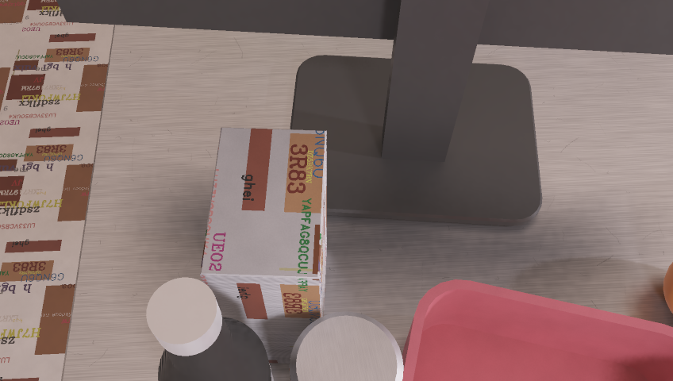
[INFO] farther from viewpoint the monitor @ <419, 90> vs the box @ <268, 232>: monitor
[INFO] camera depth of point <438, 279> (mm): 548
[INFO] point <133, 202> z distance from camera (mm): 581
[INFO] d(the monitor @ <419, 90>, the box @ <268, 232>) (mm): 191
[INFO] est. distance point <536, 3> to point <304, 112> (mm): 233
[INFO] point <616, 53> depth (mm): 670
